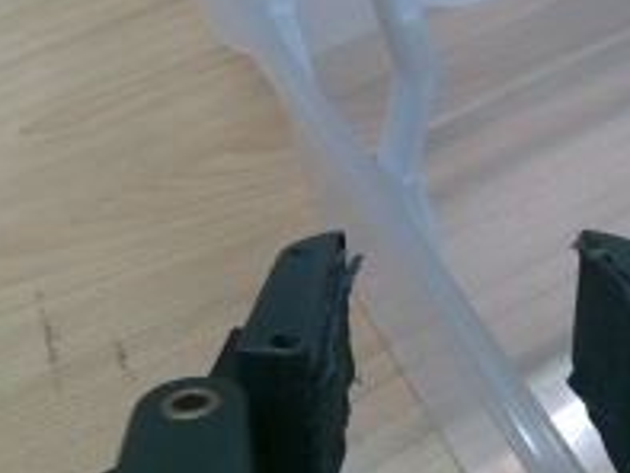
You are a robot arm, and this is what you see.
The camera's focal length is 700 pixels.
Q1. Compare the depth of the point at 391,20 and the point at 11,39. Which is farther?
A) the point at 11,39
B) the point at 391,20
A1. A) the point at 11,39

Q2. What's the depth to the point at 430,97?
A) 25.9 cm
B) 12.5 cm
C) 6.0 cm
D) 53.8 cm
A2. B) 12.5 cm

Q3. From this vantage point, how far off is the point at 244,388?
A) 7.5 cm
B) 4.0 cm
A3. A) 7.5 cm

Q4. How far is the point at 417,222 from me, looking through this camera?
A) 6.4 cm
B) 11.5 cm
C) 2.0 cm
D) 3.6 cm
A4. B) 11.5 cm

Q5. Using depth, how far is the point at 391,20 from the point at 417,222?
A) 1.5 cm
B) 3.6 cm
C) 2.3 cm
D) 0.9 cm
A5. B) 3.6 cm

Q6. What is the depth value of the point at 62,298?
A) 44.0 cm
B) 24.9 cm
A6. B) 24.9 cm

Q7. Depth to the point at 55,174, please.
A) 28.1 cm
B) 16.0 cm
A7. A) 28.1 cm

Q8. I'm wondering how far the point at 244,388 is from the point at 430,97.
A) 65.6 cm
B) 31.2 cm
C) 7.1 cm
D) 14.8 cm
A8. C) 7.1 cm

